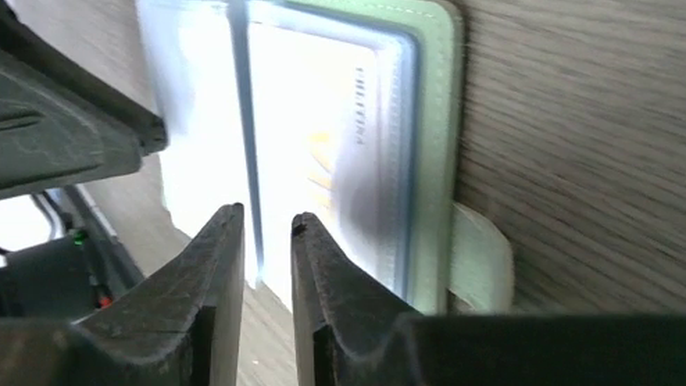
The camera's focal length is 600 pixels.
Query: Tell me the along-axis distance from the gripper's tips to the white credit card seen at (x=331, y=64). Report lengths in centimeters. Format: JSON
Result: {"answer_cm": 2.4}
